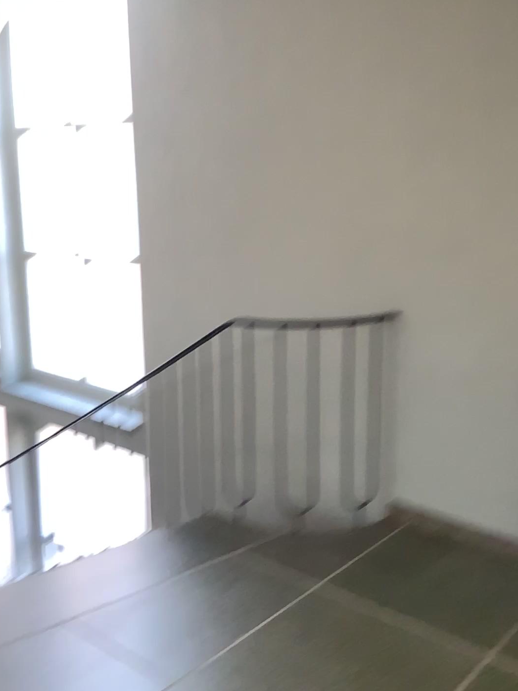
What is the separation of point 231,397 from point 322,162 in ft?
4.41

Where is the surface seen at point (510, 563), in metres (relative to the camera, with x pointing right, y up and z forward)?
(0.96, -0.83, 3.02)

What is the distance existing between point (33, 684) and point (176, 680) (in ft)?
1.40

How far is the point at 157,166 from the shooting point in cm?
420

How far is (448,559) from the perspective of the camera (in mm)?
3080

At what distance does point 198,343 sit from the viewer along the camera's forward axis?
420 centimetres

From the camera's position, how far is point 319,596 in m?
2.84

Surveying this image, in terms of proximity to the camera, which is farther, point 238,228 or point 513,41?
point 238,228

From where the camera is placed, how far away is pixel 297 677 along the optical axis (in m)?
2.41

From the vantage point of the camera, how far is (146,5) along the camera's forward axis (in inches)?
158

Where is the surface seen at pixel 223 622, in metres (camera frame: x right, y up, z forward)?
(-0.12, -0.93, 2.70)

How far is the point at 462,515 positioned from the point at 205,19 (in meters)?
2.60

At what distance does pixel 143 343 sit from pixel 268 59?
179 cm

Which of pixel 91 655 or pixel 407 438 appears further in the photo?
pixel 407 438

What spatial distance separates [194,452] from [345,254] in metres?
1.52

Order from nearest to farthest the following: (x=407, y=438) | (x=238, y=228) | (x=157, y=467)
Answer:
(x=407, y=438), (x=238, y=228), (x=157, y=467)

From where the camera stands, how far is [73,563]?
312 centimetres

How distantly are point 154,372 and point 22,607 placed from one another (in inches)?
72.6

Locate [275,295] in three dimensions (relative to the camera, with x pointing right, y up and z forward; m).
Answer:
(0.08, 0.24, 3.79)

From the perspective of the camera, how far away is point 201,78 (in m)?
3.85

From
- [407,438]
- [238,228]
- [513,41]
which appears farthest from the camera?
[238,228]

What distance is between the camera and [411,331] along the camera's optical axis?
10.9 feet

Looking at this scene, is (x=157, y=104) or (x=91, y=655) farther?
(x=157, y=104)
